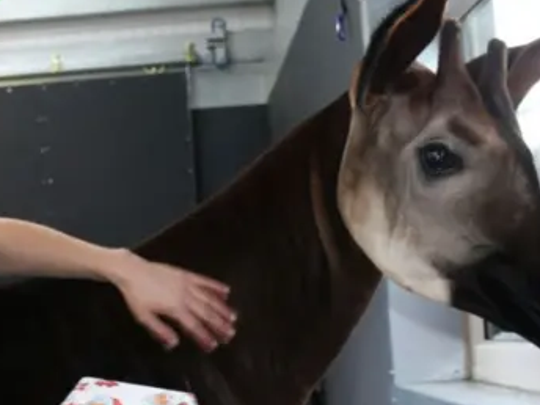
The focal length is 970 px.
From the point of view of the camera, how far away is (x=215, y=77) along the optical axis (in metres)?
3.58

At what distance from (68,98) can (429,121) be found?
2.31m

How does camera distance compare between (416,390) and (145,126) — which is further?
(145,126)

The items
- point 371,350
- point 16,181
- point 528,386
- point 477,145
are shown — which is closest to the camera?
point 477,145

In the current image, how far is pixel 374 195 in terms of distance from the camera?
4.07 ft

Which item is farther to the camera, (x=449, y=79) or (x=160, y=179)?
(x=160, y=179)

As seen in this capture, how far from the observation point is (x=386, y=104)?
4.12 feet

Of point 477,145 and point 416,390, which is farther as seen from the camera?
point 416,390

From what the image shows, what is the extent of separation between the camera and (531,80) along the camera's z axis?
1.30m

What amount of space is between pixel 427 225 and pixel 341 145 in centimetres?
18

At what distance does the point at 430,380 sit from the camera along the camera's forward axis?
5.94 ft

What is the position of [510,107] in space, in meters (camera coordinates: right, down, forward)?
(0.29, -0.11, 1.20)

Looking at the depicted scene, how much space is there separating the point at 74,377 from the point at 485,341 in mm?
888

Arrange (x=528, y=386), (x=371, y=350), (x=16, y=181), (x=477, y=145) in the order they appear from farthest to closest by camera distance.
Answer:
(x=16, y=181) > (x=371, y=350) > (x=528, y=386) > (x=477, y=145)

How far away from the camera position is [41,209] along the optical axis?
330 cm

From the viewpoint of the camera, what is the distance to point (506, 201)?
113 centimetres

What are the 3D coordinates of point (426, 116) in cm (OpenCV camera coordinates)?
(19, -11, 122)

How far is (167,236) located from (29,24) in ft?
7.70

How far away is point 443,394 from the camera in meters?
1.64

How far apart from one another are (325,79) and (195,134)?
131cm

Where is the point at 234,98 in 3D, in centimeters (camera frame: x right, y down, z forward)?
(-13, -38, 358)

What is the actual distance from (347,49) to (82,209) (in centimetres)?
151

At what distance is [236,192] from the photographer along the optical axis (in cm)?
135
